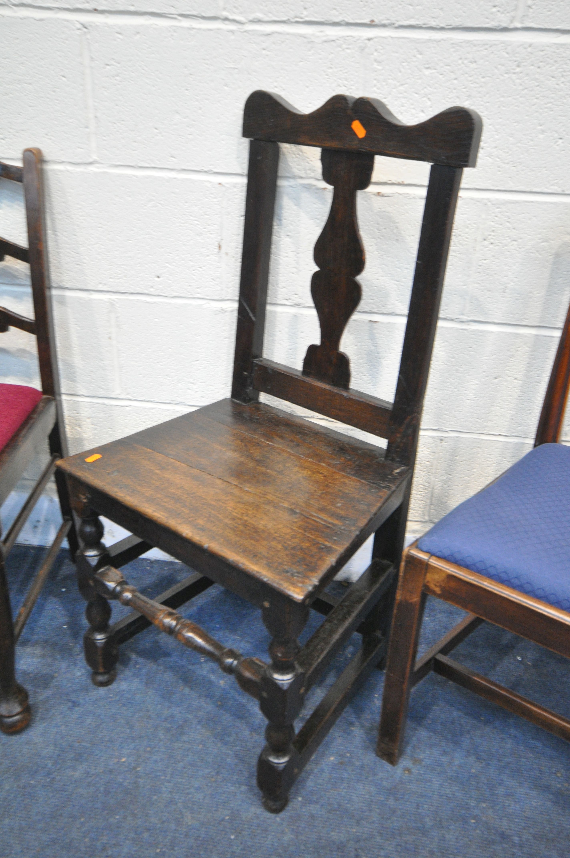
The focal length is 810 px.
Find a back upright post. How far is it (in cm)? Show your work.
Pixel: (46, 320)
Opposite edges: (29, 148), (74, 557)
Size in the image = √((74 − 29)² + (557 − 148)²) = 411 px
Physical size ≈ 79.7 cm
Depth = focal length × physical size ÷ size in the image = 810 × 79.7 ÷ 411 = 157.1 cm
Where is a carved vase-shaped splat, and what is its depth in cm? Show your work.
Pixel: (337, 264)
Opposite edges: (327, 381), (349, 153)
Size in the image = √((349 − 327)² + (381 − 153)²) = 229 px
Physical size ≈ 39.5 cm
Depth = focal length × physical size ÷ size in the image = 810 × 39.5 ÷ 229 = 139.7 cm
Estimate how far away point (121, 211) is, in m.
1.592
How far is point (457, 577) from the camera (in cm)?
123.1
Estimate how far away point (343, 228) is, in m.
1.370
